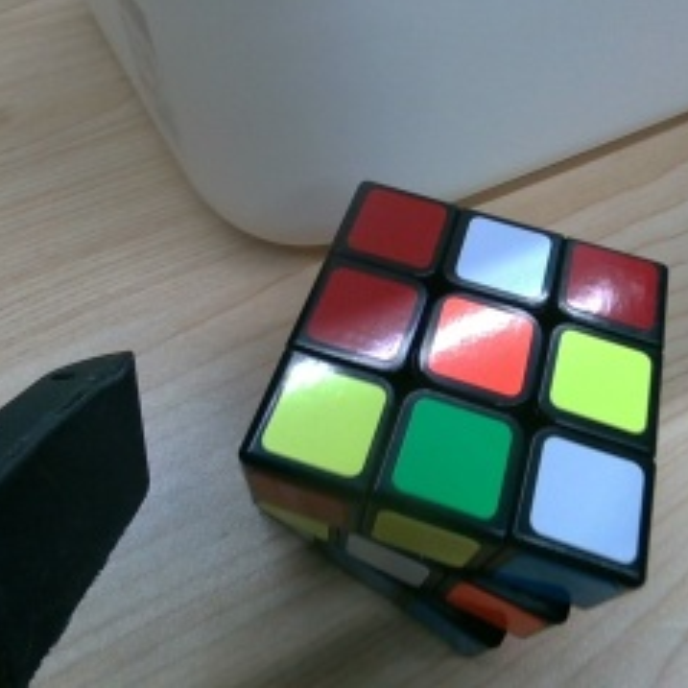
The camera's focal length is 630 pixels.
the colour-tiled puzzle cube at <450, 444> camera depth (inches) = 3.4
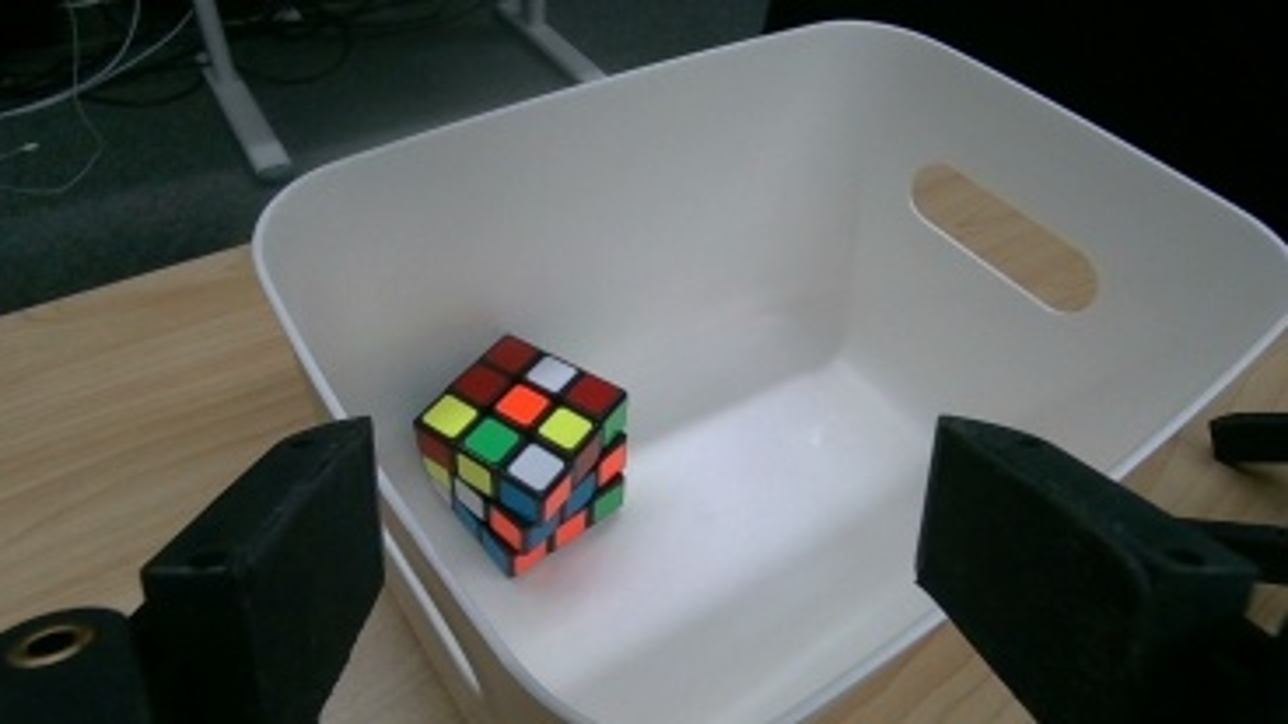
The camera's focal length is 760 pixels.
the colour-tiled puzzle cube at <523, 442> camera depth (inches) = 10.3
